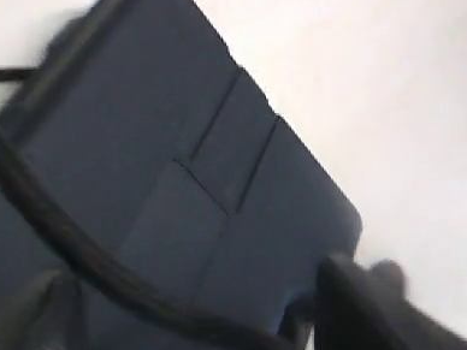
how far forward must the claw go to be level with the black case at (142, 126)
(in centimeters)
16.3 cm
What is the lateral distance, with direction, from the gripper tips to the black case at (142, 126), in centimeters?
Left by 2.6 cm
